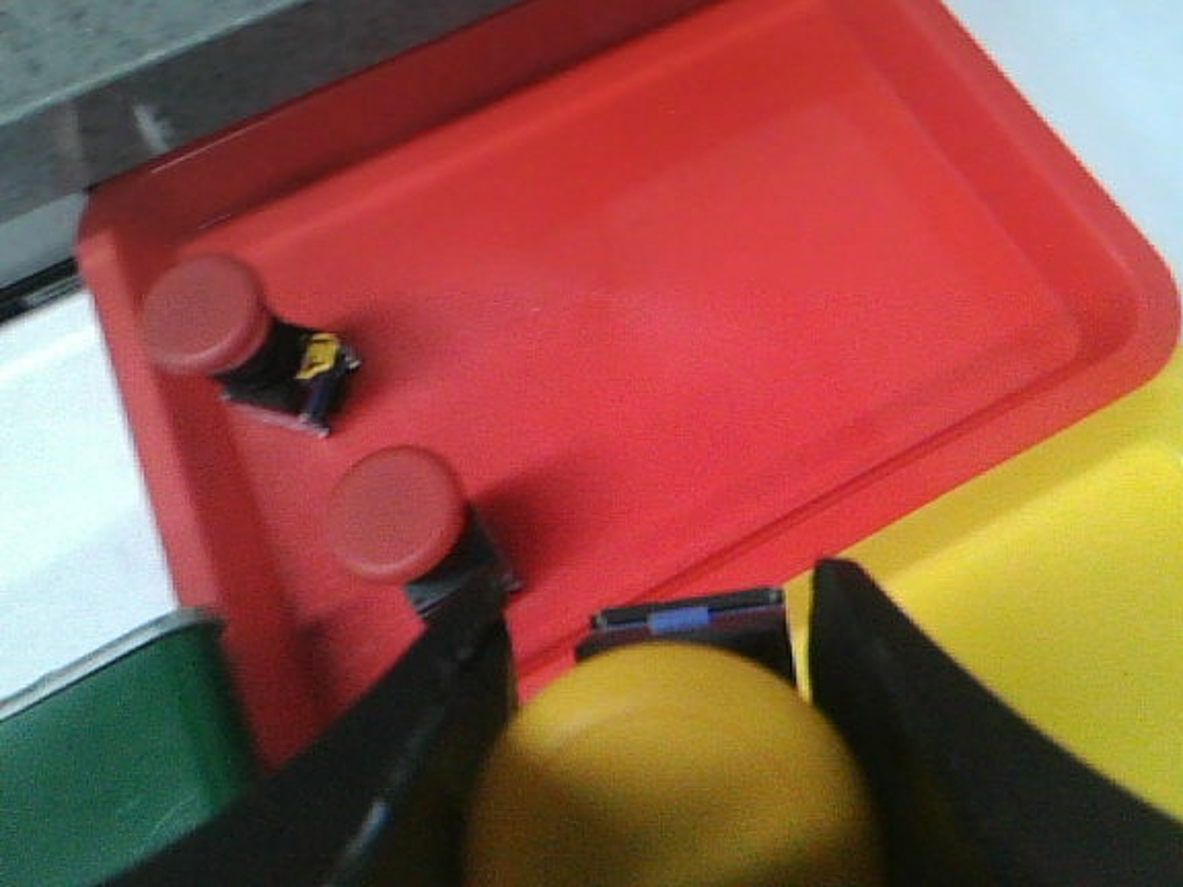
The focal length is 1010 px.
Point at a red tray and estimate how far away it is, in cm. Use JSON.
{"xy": [702, 247], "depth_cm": 38.8}
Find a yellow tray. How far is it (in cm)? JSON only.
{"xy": [1118, 579], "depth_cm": 32.5}
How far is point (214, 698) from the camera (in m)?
0.269
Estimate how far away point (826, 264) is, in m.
0.381
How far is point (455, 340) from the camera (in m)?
0.381
